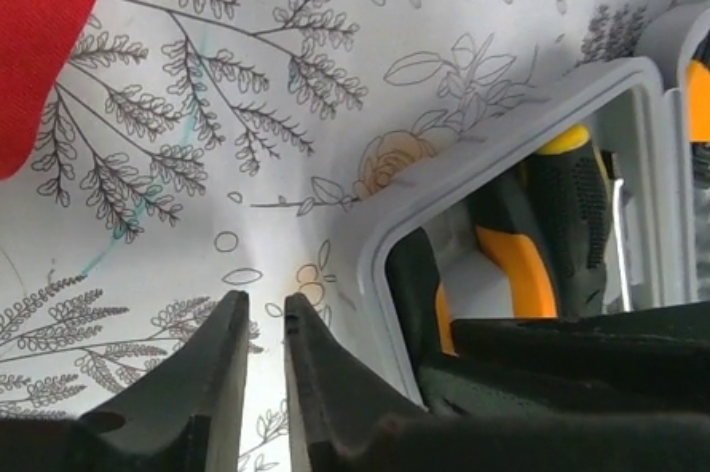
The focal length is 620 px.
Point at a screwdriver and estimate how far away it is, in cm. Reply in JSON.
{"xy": [567, 180], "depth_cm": 17.7}
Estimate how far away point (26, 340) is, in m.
0.140
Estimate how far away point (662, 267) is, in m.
0.218
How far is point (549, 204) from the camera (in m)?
0.181
